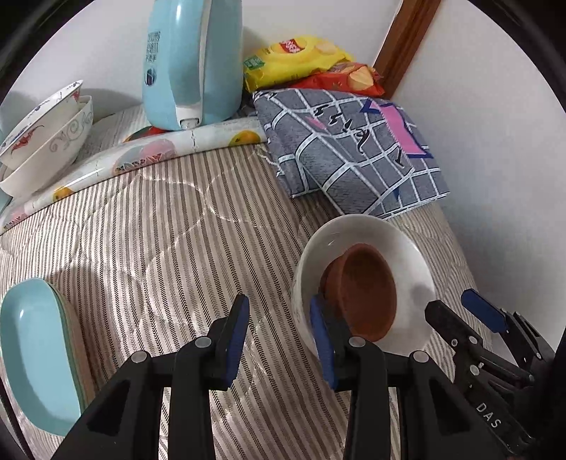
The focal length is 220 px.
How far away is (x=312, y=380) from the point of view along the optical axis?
0.511ft

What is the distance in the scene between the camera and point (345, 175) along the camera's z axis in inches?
7.08

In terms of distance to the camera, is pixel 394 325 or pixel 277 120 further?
pixel 277 120

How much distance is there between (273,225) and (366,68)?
0.299 metres

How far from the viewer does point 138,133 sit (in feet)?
0.769

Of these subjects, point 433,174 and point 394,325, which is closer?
point 394,325

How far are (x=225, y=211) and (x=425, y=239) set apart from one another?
261 mm

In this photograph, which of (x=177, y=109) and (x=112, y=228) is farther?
(x=177, y=109)

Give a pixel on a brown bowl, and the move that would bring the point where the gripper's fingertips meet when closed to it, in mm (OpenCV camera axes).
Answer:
(364, 290), offset (64, -1, 23)

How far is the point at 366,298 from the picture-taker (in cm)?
15.2

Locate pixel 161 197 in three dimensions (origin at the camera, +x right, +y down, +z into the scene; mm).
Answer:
(-123, -51, 200)

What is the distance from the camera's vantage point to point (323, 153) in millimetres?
184

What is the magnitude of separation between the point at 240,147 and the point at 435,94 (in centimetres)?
44.0

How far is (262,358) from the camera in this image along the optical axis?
0.158 meters

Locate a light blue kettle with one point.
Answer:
(190, 63)

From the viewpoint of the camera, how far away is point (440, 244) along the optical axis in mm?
259

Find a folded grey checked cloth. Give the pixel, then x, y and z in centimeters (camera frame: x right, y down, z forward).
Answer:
(354,148), at (9.0, -11.6, 23.1)

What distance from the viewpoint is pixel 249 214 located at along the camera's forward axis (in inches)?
8.32

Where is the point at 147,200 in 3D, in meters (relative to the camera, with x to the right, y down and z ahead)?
(-0.139, -0.048, 0.195)

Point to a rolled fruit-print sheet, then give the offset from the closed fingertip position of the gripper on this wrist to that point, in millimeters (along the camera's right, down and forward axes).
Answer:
(148,152), offset (-146, -140, 64)

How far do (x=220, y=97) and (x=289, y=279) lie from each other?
23.2 centimetres
